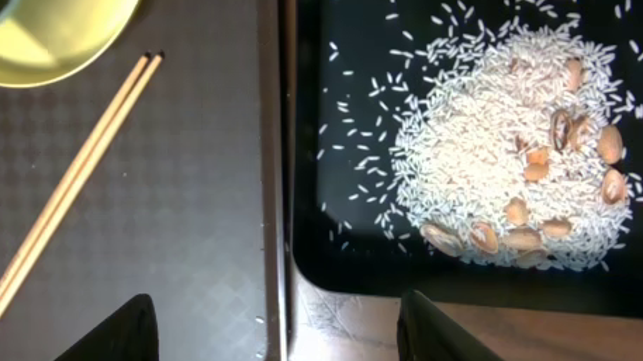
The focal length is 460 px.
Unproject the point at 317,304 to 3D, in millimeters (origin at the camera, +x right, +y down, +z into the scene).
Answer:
(-4, 80, 300)

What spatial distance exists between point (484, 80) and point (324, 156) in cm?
9.9

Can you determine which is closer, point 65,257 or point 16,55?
point 16,55

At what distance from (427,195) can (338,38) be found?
0.349ft

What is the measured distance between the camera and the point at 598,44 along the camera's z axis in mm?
258

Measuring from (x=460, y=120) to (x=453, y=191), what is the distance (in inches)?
1.64

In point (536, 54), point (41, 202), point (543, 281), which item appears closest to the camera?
point (536, 54)

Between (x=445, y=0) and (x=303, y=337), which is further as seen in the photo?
(x=303, y=337)

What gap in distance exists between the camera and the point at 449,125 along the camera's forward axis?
0.878 feet

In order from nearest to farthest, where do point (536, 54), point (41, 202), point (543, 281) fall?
1. point (536, 54)
2. point (543, 281)
3. point (41, 202)

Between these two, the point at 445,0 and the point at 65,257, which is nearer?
the point at 445,0

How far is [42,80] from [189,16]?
3.93 inches

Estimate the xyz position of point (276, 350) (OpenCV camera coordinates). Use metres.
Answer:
(-0.030, 0.111, 0.299)

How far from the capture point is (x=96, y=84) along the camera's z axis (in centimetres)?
28.0

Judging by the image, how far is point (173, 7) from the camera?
0.881 ft

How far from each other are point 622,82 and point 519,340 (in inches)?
6.26

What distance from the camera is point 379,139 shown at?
275mm

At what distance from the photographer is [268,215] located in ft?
0.940

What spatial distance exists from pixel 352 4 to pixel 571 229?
0.583ft

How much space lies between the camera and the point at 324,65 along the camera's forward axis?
0.270 metres

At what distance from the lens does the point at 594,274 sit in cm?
28.0

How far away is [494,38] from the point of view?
0.261m

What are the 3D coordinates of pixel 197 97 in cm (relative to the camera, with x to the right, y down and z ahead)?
(-7.8, -5.2, 27.7)
